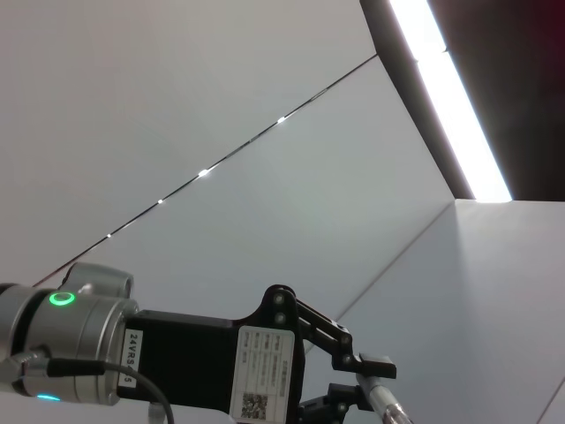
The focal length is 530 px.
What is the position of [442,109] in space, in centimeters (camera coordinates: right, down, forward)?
(87.5, -58.9, 304.8)

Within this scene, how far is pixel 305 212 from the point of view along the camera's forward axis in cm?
96.1

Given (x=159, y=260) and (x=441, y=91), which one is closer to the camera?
(x=159, y=260)

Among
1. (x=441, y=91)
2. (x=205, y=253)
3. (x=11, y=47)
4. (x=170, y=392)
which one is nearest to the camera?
(x=170, y=392)

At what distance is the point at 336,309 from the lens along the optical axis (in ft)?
3.200

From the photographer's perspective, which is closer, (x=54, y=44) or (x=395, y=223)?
(x=54, y=44)

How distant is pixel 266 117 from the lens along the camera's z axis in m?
0.934

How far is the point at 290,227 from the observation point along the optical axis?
94.3 centimetres

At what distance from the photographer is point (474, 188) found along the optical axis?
10.337 feet

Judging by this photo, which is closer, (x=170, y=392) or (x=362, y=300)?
(x=170, y=392)

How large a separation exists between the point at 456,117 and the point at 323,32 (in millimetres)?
2234

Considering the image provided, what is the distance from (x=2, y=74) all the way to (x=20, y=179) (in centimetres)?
13.9

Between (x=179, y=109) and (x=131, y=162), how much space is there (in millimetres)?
117

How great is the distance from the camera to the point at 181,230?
84.3 centimetres

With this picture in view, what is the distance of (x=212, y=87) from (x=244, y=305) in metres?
0.363

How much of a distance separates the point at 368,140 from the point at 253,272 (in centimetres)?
35.5

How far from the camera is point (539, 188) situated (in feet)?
10.171

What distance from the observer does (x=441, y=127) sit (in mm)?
3085

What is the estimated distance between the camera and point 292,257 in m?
0.942

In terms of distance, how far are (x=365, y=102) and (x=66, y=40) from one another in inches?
21.61

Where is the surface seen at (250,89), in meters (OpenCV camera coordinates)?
(-0.065, -0.211, 0.917)

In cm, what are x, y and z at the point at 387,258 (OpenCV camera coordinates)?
(19.2, 8.9, 104.2)

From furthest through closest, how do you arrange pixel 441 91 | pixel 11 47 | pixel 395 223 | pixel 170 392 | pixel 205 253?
pixel 441 91 > pixel 395 223 > pixel 205 253 > pixel 11 47 > pixel 170 392
